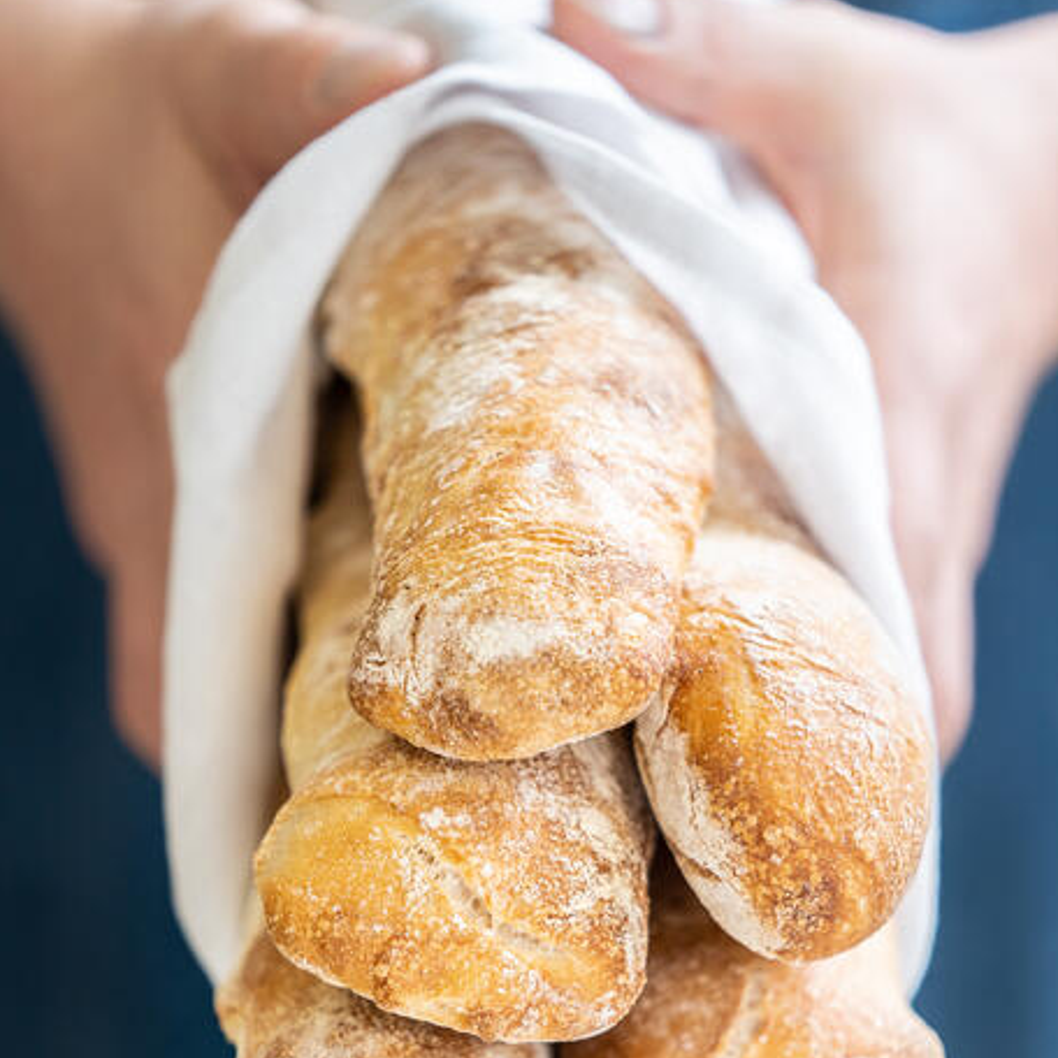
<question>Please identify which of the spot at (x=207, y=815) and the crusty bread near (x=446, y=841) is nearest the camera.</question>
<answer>the crusty bread near (x=446, y=841)</answer>
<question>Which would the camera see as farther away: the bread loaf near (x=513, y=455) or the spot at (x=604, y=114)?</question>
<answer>the spot at (x=604, y=114)</answer>
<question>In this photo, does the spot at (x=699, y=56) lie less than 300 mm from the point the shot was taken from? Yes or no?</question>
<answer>no</answer>
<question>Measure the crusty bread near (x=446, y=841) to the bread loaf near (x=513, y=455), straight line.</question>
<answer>about 64 mm</answer>
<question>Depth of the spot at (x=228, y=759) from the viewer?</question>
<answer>about 501 mm</answer>
